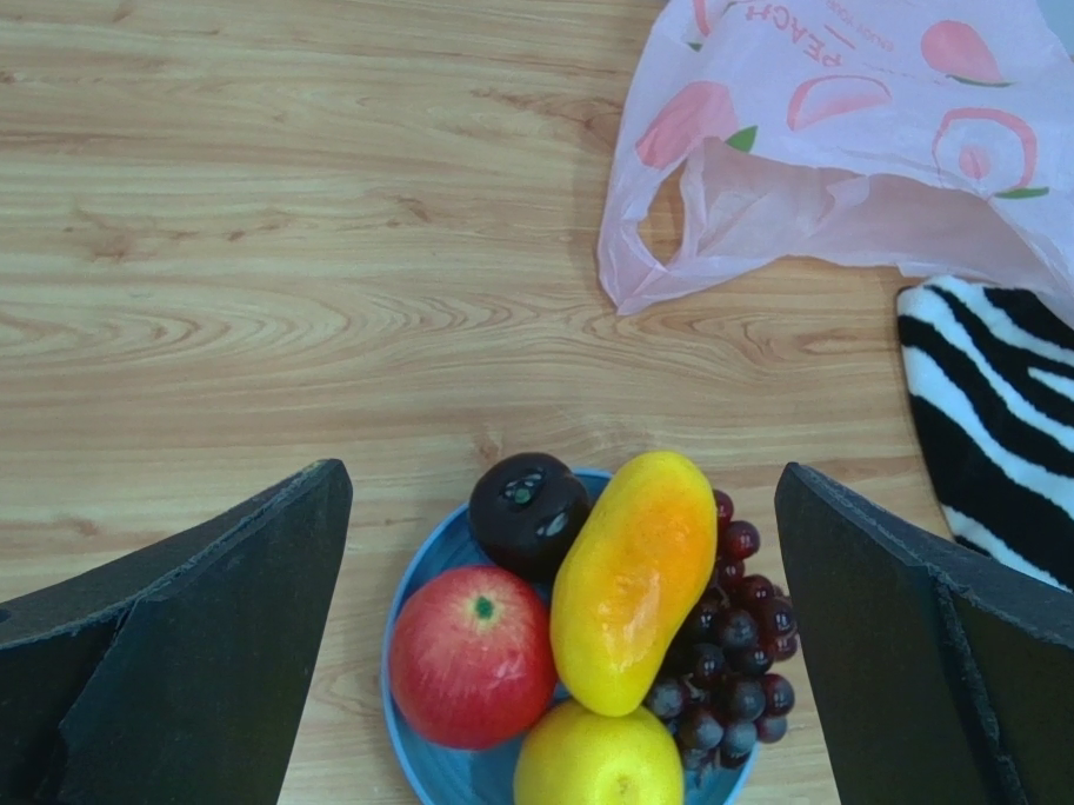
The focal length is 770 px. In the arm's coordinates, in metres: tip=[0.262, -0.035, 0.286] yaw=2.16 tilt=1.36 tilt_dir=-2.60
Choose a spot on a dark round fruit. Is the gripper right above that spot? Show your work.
Dark round fruit: pixel (532, 503)
Going straight down, the gripper lands at: (456, 648)
Error right in the image ≈ 0.031 m
Error up in the image ≈ 0.067 m
Image right, in the arm's axes = (cos(yaw), sin(yaw)) = (cos(2.16), sin(2.16)) = (-0.556, 0.831)
Image up, in the arm's axes = (-sin(yaw), cos(yaw)) = (-0.831, -0.556)
Move = error right × image right + error up × image up = 0.031 × (-0.556, 0.831) + 0.067 × (-0.831, -0.556) = (-0.073, -0.011) m
Goal = tip + move = (0.262, -0.035) + (-0.073, -0.011) = (0.189, -0.046) m
Length of the move = √((-0.073)² + (-0.011)²) = 0.074 m
Lined up (within 0.02 m)? 0.074 ≥ 0.02, so no
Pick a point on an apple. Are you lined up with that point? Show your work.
Apple: pixel (468, 647)
Going straight down, the gripper lands at: (456, 648)
Error right in the image ≈ 0.006 m
Error up in the image ≈ 0.001 m
Image right, in the arm's axes = (cos(yaw), sin(yaw)) = (cos(2.16), sin(2.16)) = (-0.556, 0.831)
Image up, in the arm's axes = (-sin(yaw), cos(yaw)) = (-0.831, -0.556)
Move = error right × image right + error up × image up = 0.006 × (-0.556, 0.831) + 0.001 × (-0.831, -0.556) = (-0.004, 0.004) m
Goal = tip + move = (0.262, -0.035) + (-0.004, 0.004) = (0.258, -0.031) m
Length of the move = √((-0.004)² + 0.004²) = 0.006 m
Lined up (within 0.02 m)? 0.006 < 0.02, so yes
